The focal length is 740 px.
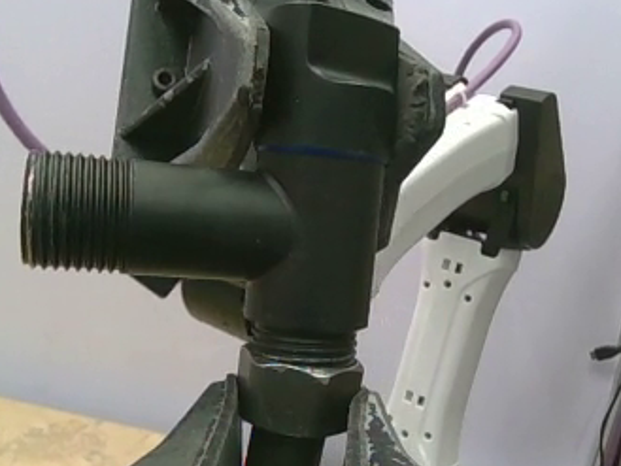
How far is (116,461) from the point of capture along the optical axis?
0.789m

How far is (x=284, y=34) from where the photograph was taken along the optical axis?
5.15 inches

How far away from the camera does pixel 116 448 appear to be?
0.816 m

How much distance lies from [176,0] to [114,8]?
691mm

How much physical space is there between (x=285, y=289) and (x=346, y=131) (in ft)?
0.097

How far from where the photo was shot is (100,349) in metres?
0.918

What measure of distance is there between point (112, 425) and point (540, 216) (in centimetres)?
58.4

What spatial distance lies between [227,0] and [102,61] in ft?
2.382

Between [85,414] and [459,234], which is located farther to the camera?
[85,414]

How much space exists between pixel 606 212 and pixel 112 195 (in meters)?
0.776

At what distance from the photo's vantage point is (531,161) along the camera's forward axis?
48.6cm

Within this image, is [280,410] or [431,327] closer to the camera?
[280,410]

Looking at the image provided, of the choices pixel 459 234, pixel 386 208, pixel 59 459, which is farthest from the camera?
pixel 59 459

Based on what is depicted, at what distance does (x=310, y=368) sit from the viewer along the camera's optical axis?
13.0 centimetres

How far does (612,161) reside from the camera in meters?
0.798

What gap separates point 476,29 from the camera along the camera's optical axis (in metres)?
0.793

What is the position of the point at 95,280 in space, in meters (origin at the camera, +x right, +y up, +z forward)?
(-0.262, -0.058, 0.903)

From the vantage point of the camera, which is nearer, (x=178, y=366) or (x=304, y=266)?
(x=304, y=266)

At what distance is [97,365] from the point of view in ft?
3.026

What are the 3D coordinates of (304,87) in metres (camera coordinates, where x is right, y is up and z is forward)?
(-0.001, 0.025, 0.128)

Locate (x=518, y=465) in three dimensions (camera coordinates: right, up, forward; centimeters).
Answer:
(25.4, -28.4, 87.5)

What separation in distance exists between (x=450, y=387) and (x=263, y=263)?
0.434 m

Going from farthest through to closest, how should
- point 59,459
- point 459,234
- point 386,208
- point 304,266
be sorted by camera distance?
point 59,459 → point 459,234 → point 386,208 → point 304,266
